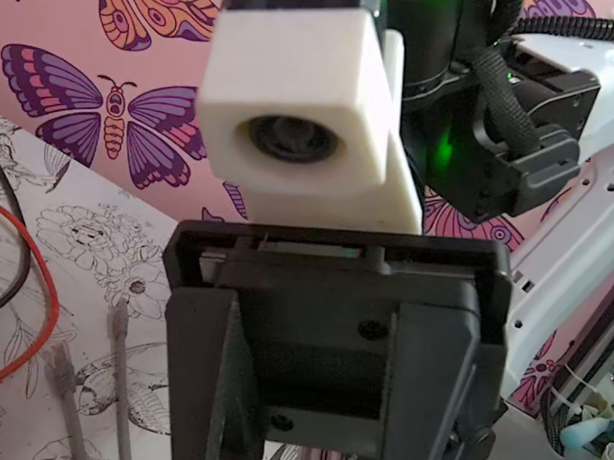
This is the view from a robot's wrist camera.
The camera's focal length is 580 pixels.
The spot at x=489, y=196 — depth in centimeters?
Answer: 25.1
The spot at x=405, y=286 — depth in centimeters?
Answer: 15.8
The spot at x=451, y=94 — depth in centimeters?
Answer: 23.4
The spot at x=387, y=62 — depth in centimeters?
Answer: 12.6
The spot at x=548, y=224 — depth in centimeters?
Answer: 44.8
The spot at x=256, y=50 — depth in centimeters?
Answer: 10.5
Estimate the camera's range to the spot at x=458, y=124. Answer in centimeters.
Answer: 24.5
